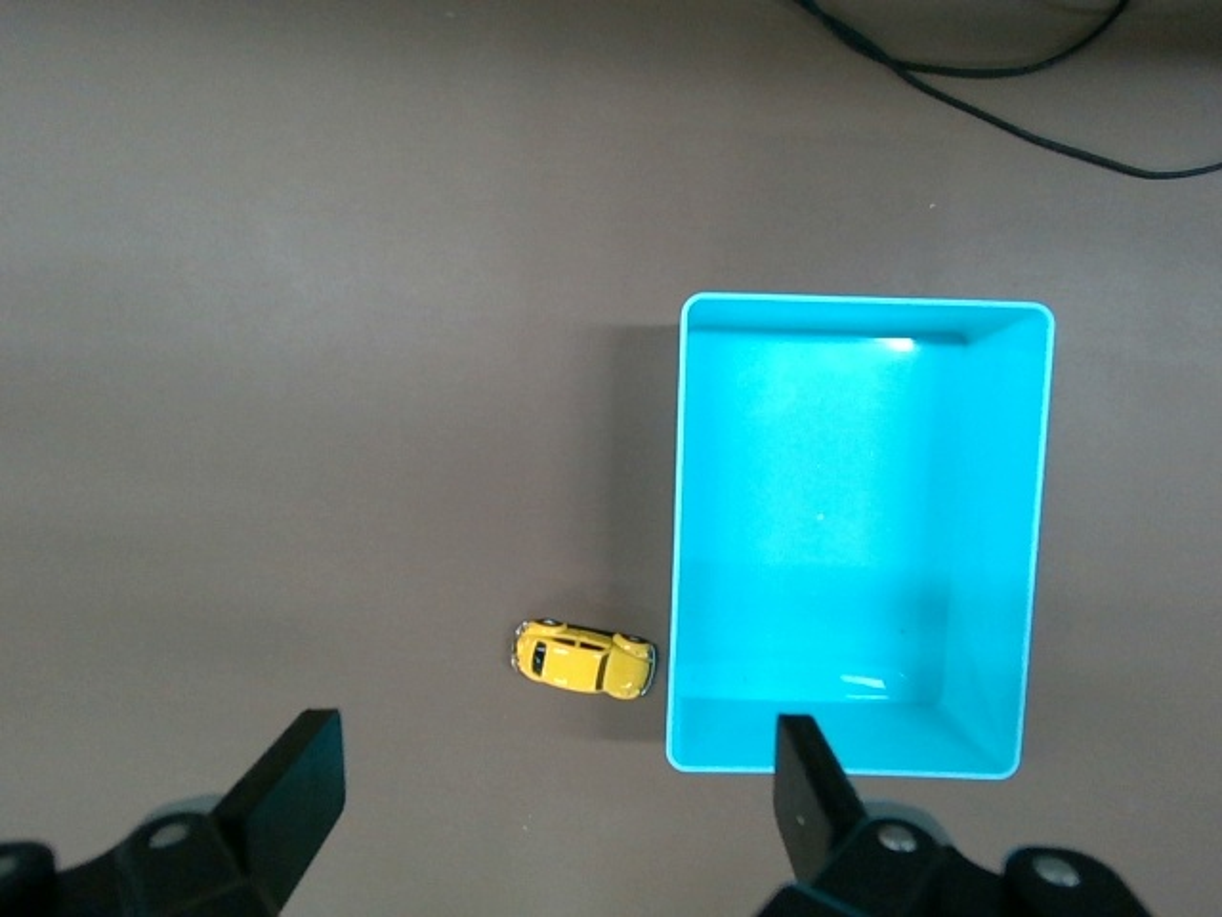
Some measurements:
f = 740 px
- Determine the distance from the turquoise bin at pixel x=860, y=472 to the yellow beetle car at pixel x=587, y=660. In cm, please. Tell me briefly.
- About 25.8 centimetres.
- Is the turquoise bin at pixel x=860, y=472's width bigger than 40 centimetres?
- No.
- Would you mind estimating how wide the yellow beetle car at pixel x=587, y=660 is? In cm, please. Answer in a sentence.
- It measures about 4.6 centimetres.
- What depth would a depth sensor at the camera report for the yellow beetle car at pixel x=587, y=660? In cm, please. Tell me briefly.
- Somewhere near 56.5 centimetres.
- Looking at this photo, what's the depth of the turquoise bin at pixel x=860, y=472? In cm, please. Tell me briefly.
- Around 58.1 centimetres.
